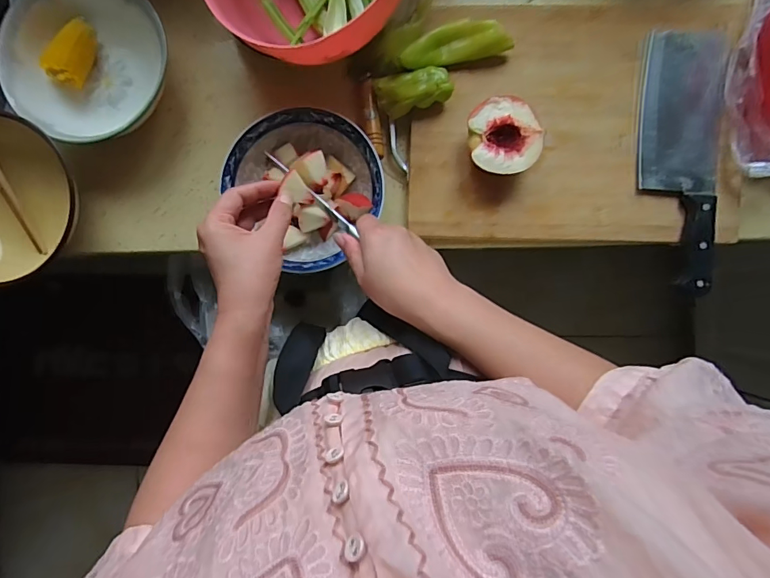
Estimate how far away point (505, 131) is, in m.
0.46
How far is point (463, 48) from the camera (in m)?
0.47
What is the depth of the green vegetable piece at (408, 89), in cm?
49.1
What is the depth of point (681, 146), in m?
0.46
